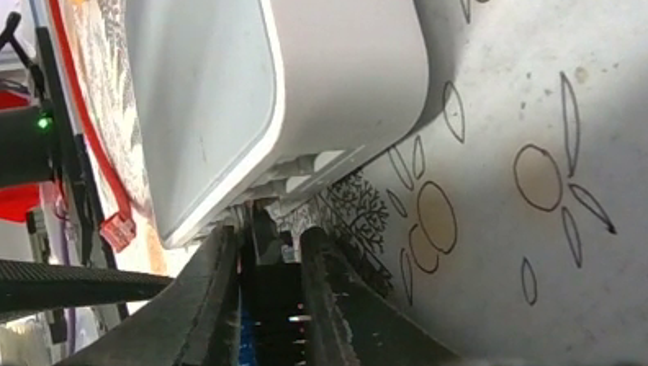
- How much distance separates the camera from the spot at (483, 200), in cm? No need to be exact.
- ~10cm
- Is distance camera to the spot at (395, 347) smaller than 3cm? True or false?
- false
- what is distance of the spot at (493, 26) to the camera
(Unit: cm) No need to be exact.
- ~9cm
